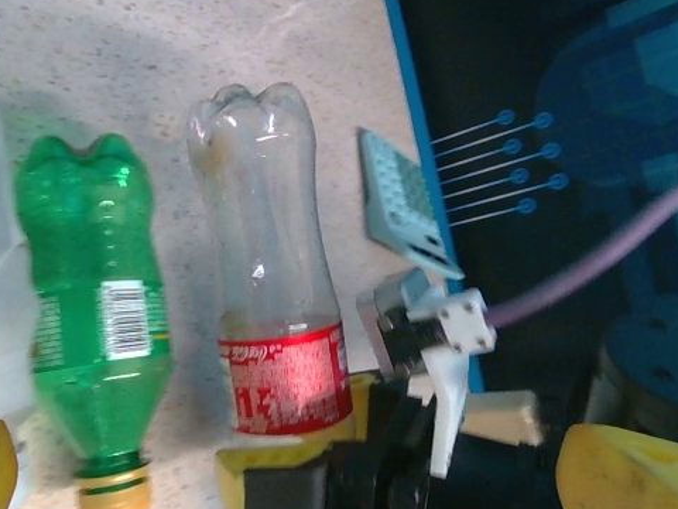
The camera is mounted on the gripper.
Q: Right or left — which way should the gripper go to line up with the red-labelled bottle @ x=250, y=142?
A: Left.
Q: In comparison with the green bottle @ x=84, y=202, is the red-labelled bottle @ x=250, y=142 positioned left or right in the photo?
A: Right.
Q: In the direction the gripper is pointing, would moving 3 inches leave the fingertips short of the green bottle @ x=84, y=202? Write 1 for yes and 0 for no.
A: 1
